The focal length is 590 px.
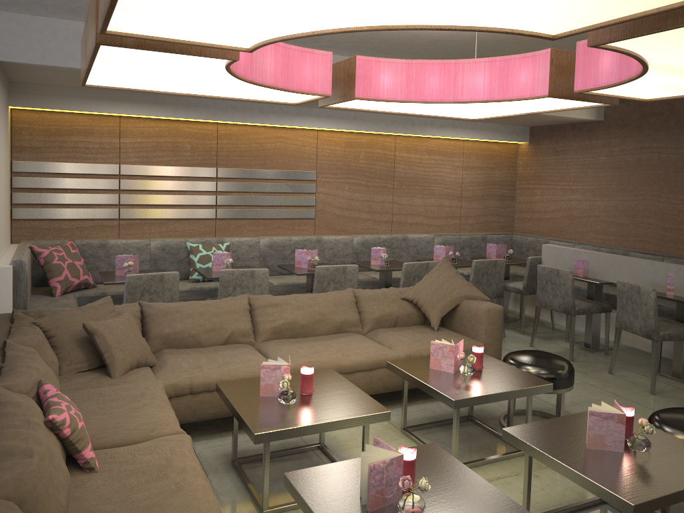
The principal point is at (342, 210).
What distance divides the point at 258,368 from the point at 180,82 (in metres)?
1.65

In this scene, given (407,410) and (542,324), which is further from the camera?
(542,324)

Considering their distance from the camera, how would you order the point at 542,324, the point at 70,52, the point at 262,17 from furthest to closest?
the point at 542,324
the point at 70,52
the point at 262,17

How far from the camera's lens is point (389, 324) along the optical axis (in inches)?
168

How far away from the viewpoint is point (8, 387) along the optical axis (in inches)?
88.6

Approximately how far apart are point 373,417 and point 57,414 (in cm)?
132

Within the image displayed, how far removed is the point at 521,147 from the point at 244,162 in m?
3.59

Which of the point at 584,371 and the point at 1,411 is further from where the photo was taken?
the point at 584,371

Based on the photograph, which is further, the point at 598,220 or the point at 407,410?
the point at 598,220

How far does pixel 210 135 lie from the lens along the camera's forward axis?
5.79 metres

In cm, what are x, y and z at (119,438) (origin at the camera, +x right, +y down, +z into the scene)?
(-92, 95, 244)

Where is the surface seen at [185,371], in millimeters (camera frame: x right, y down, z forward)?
(-863, 891, 3254)

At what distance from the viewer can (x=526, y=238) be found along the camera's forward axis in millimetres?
7142

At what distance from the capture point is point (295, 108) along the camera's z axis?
19.6 ft

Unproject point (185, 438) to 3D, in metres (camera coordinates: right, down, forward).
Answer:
(-0.65, 0.96, 2.47)

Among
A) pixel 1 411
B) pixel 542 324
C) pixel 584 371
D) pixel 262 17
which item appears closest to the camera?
pixel 262 17

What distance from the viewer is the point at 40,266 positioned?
4749mm

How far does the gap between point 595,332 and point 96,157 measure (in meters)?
4.80

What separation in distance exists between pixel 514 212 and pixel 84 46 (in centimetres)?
604

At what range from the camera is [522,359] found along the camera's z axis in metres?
3.52

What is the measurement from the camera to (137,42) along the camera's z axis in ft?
6.42

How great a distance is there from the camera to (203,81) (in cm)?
269

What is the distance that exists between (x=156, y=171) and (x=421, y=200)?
3.02m
